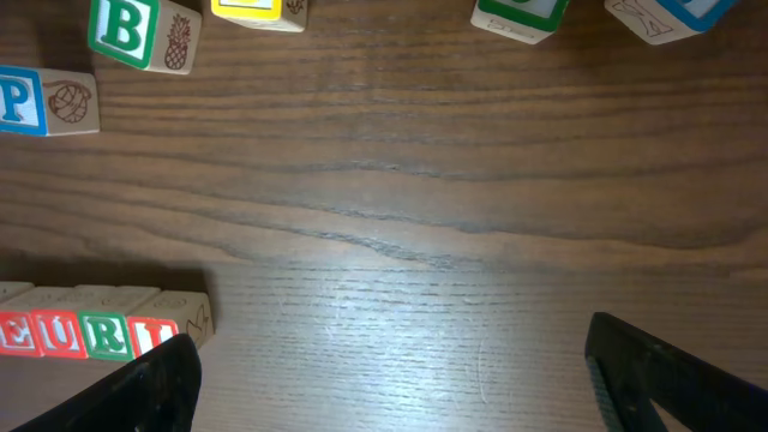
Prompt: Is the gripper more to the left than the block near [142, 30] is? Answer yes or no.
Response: No

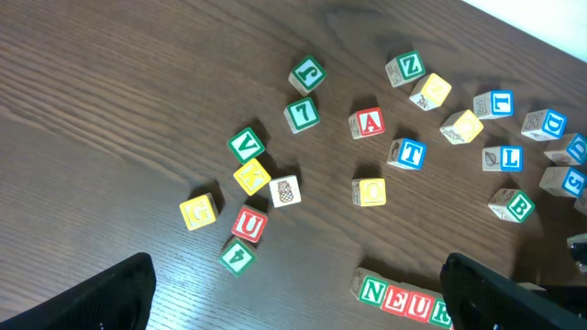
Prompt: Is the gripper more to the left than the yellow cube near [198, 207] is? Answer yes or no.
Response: No

